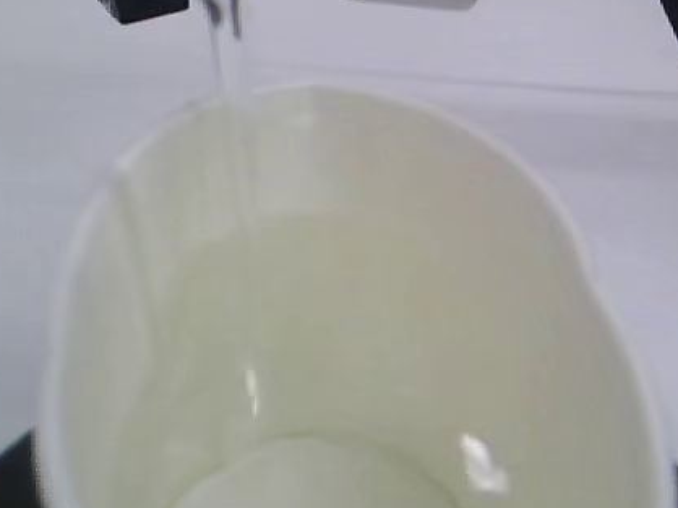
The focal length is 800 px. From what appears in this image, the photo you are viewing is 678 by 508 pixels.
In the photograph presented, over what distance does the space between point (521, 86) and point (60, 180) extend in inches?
8.86

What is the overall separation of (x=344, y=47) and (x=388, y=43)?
2.5 cm

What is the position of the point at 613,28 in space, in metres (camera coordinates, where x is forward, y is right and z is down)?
(0.450, 0.155, -0.128)

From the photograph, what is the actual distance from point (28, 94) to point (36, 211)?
0.313 feet

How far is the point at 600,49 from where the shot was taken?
42.9 centimetres

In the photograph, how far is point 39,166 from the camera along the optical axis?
33.6 centimetres

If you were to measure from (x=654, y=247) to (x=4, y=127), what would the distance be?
0.282 m

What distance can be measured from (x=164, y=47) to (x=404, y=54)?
12.9 centimetres

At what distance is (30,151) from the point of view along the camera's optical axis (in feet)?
1.129

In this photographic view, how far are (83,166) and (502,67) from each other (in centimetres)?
21.7

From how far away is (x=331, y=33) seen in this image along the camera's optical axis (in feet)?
1.441

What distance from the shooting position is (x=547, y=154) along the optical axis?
35.1cm

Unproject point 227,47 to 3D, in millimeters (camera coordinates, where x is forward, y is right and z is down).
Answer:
(423, -60, -111)

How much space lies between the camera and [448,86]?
0.396m

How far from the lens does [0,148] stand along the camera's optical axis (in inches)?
13.60

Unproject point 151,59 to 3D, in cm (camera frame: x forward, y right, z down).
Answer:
(41.0, -9.8, -10.2)

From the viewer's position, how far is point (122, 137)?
1.163 feet

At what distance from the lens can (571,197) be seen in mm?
329
